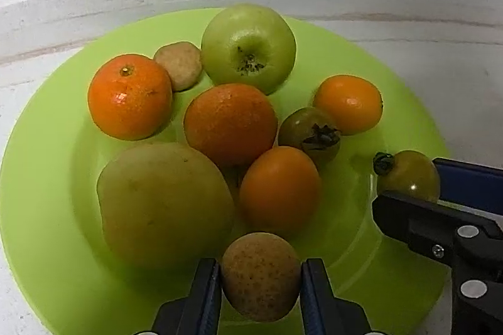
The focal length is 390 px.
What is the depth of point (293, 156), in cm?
15.6
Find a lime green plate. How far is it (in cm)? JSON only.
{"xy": [91, 299], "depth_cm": 13.3}
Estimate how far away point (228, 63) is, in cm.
18.5
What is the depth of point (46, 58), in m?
0.227
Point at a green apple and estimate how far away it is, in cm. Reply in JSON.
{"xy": [248, 44], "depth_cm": 18.3}
